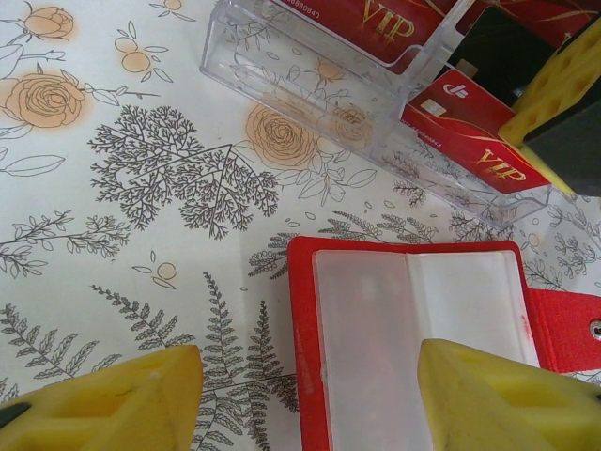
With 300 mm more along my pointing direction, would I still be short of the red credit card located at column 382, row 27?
no

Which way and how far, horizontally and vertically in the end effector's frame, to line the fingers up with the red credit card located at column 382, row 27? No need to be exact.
4 cm to the right; 8 cm up

